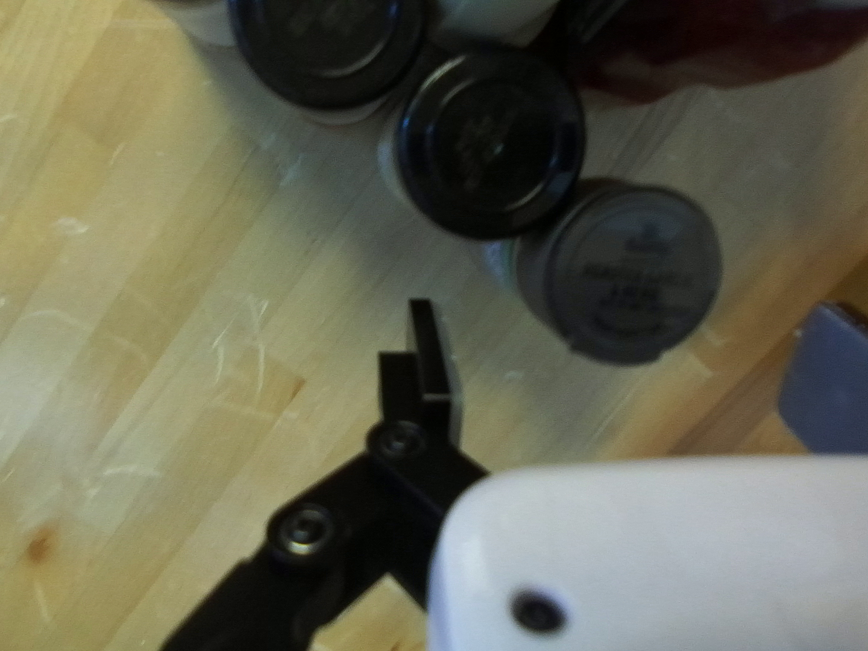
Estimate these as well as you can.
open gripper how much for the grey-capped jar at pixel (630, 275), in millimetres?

That'd be about 43 millimetres.

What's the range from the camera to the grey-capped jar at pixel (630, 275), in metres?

That's 0.149 metres.

